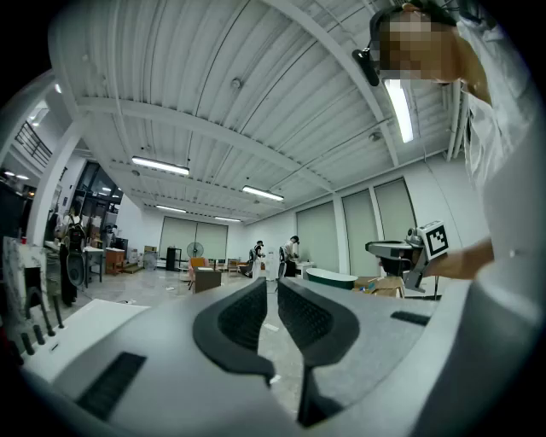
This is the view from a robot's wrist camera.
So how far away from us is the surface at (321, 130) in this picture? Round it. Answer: 1.83 meters
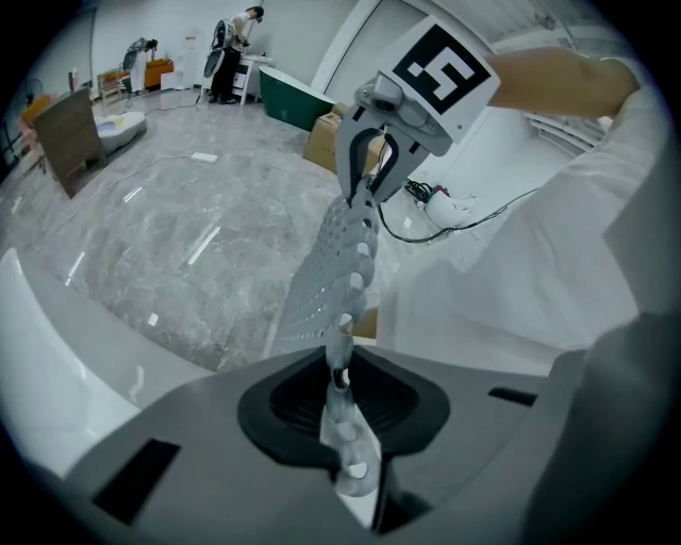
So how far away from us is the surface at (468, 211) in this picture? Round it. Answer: 2.06 meters
